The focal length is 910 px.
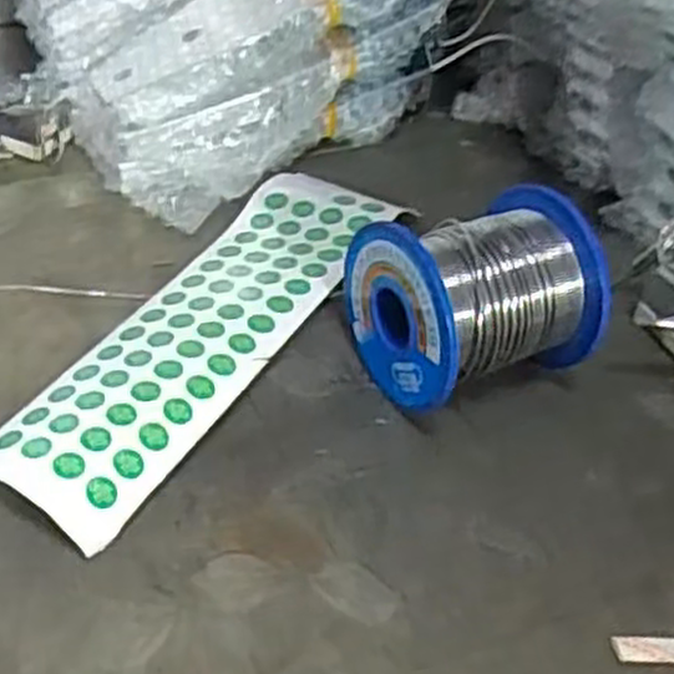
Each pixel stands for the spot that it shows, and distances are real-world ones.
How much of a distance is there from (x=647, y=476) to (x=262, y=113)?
0.213m

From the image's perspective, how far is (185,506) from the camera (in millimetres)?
280

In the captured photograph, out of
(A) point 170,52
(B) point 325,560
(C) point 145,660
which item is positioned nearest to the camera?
(C) point 145,660

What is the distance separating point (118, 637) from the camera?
9.57 inches

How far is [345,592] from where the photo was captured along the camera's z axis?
0.264m

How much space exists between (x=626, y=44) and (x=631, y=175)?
5.3cm

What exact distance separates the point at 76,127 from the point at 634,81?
0.244m

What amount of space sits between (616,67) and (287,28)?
5.38 inches

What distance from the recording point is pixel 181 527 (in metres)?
0.274

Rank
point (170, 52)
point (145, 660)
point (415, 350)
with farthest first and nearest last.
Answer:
point (170, 52) → point (415, 350) → point (145, 660)

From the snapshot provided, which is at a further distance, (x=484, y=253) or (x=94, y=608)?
(x=484, y=253)

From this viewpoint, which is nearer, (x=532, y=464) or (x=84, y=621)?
(x=84, y=621)

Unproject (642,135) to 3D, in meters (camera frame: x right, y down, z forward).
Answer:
(0.120, -0.081, 0.393)

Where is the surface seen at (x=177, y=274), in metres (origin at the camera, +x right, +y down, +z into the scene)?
(-0.064, -0.025, 0.356)

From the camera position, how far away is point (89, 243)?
0.376 m

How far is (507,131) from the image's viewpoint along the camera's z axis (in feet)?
1.526

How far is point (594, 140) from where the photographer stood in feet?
1.391

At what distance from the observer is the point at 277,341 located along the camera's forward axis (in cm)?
32.1

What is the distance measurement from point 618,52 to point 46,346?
0.844 feet

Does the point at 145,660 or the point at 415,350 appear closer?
the point at 145,660

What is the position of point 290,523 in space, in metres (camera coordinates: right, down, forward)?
(-0.015, 0.058, 0.280)

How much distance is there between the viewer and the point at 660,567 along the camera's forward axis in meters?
0.286

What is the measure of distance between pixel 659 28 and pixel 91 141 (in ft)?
0.765
